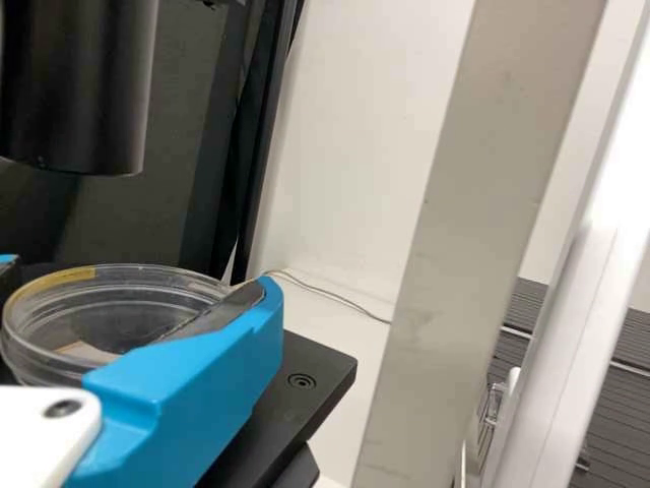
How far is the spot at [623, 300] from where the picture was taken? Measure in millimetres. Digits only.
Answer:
143
